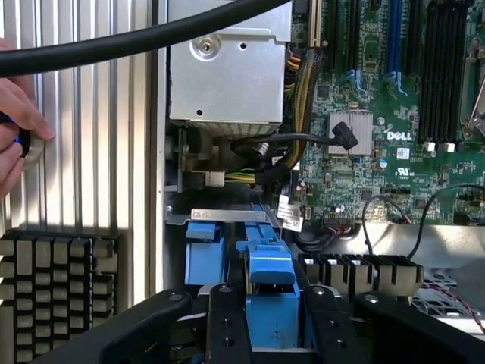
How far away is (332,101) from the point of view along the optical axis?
1.017 feet

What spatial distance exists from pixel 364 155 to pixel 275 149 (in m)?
0.095

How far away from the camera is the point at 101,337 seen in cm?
8.0

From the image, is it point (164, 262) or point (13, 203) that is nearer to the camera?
point (164, 262)

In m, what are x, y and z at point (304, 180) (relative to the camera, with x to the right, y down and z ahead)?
(0.066, -0.005, 0.317)

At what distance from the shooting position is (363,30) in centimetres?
30.3

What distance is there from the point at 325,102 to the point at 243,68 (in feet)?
0.566

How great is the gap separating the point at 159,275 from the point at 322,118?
228mm

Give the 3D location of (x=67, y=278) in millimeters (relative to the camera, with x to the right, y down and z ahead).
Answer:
(-183, 98, 311)

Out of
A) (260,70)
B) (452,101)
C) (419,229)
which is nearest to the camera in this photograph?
(260,70)

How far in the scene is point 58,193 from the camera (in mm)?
339

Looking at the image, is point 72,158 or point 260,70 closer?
point 260,70

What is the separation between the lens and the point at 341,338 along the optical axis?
0.079 metres

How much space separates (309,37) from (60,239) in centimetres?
33.0

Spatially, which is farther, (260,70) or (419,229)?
(419,229)

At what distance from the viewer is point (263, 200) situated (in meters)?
0.275

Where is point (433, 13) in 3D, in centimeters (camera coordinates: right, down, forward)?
(19.4, -17.4, 29.9)

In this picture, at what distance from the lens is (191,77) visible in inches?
6.38

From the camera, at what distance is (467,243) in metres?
0.336

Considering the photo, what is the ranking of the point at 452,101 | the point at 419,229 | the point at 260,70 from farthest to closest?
the point at 419,229 > the point at 452,101 > the point at 260,70

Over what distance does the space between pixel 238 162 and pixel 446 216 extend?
0.765ft

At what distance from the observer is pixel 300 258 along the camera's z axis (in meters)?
0.265

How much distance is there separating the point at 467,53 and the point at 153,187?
1.186 ft
